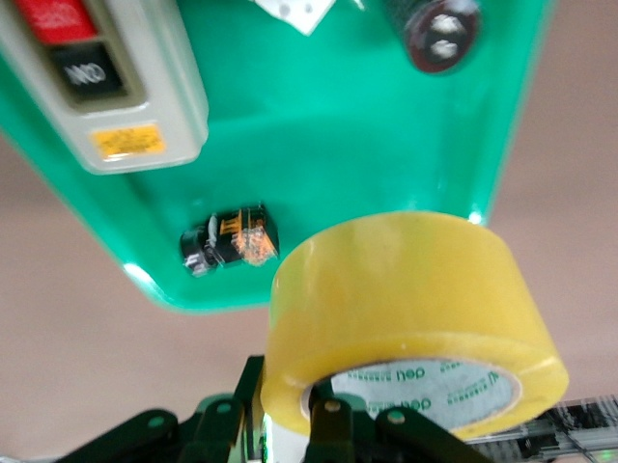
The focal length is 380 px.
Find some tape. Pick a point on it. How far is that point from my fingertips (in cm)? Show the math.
Where the fingertips would meet: at (288, 377), depth ≈ 16.4 cm
Tape: at (407, 309), depth ≈ 10.3 cm
Ahead = object depth - fingertip depth = 10.3 - 16.4 = -6.1 cm
Right of the fingertips ≈ 3.7 cm
Down from the fingertips ≈ -4.2 cm
Total distance = √(ahead² + right² + down²) = √((-6.1)² + 3.7² + (-4.2)²) = 8.3 cm
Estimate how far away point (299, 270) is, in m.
0.131
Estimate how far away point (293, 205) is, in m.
0.278
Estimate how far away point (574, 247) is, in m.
0.342
